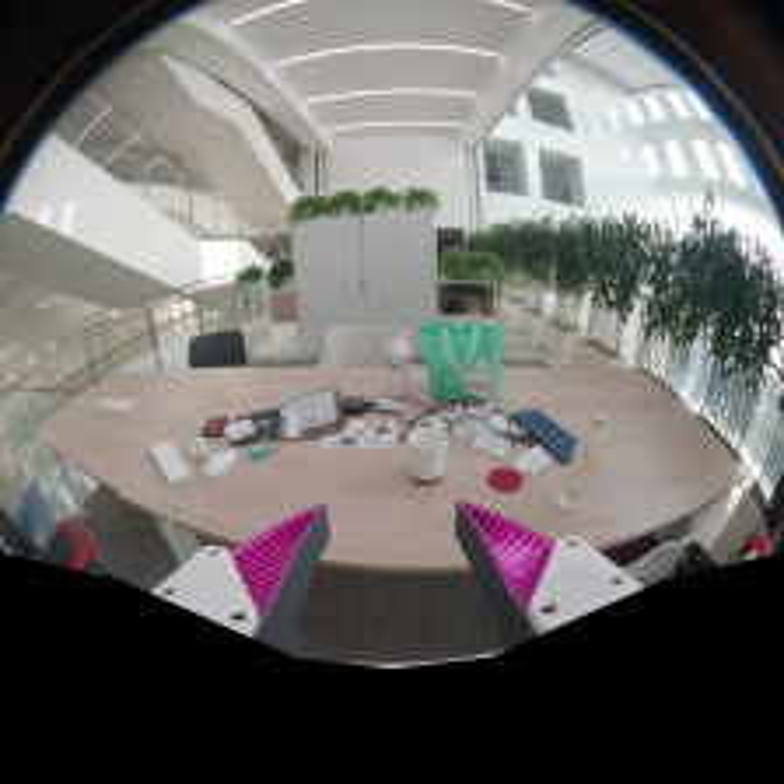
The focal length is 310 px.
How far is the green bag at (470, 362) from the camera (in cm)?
105.3
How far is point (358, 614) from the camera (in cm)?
107.9
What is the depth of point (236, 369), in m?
1.453
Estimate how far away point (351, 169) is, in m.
6.241
